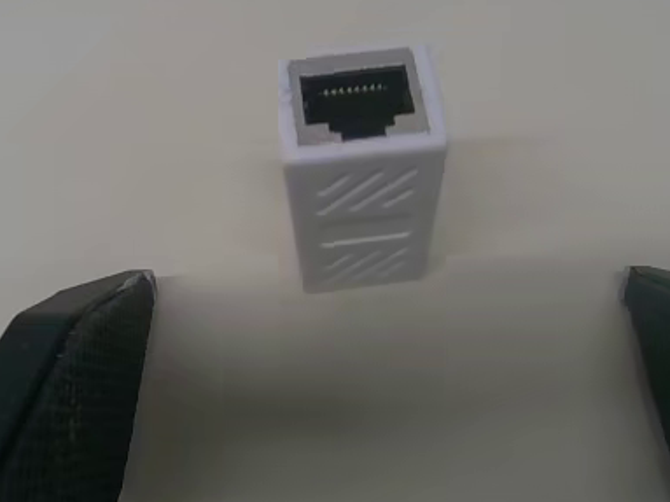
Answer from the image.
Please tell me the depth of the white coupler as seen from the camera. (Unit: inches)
Roughly 3 inches
